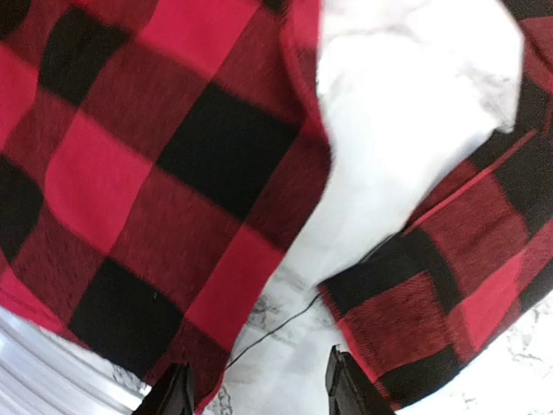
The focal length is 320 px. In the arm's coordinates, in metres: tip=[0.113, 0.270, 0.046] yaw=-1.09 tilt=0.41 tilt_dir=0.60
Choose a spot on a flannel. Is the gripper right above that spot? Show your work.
Flannel: at (426, 303)
Going straight down, the gripper lands at: (255, 337)
Error right in the image ~ 0.068 m
Error up in the image ~ 0.016 m
Image right, in the arm's axes = (cos(yaw), sin(yaw)) = (cos(-1.09), sin(-1.09)) = (0.462, -0.887)
Image up, in the arm's axes = (-sin(yaw), cos(yaw)) = (0.887, 0.462)
Move = error right * image right + error up * image up = 0.068 * (0.462, -0.887) + 0.016 * (0.887, 0.462) = (0.046, -0.053) m
Target = tip + move = (0.113, 0.270) + (0.046, -0.053) = (0.159, 0.217) m
Length of the move = sqrt(0.046**2 + (-0.053)**2) = 0.070 m
Lined up (within 0.02 m)? 0.070 >= 0.02, so no
